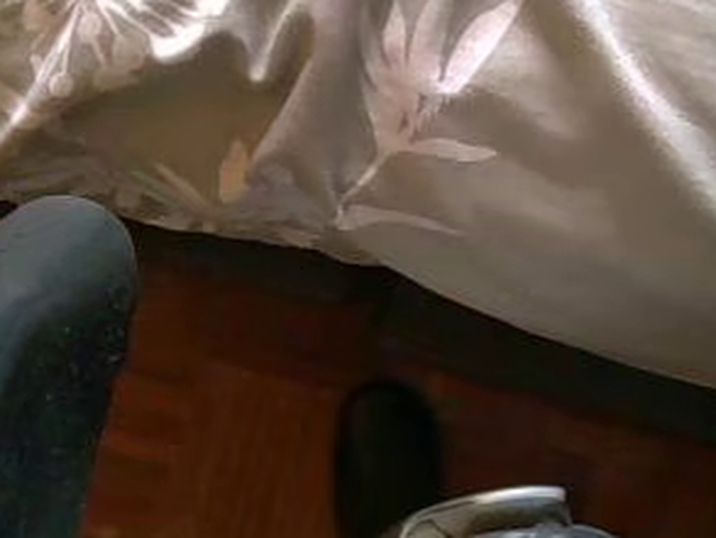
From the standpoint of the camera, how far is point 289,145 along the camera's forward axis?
0.942 ft

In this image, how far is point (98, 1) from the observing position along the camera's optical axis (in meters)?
0.272

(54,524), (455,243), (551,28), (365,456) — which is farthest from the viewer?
(365,456)

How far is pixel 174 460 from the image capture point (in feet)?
2.338

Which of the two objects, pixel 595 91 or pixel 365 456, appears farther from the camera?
pixel 365 456

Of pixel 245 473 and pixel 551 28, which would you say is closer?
pixel 551 28

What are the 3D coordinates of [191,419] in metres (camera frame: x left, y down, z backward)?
(0.119, 0.106, -0.714)

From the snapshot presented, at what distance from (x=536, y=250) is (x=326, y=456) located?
43.7 centimetres

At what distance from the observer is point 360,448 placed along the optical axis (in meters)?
0.685

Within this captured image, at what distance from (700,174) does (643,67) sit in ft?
0.112

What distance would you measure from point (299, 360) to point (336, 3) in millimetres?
468

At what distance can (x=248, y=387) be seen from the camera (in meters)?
0.712

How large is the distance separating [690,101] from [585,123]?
29 mm

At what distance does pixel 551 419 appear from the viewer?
2.318 ft

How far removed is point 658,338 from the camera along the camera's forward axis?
0.320 meters

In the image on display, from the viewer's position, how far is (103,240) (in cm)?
9.4

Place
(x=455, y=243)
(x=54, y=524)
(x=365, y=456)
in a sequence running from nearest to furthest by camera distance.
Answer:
(x=54, y=524) < (x=455, y=243) < (x=365, y=456)

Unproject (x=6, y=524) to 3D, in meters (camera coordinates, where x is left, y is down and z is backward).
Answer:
(0.025, 0.018, -0.070)

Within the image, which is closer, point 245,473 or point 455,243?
point 455,243

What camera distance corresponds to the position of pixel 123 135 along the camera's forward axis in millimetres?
293

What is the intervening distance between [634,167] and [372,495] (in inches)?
17.06

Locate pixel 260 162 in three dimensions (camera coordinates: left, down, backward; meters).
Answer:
(0.030, -0.032, -0.294)

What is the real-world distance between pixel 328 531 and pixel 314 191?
1.496 ft
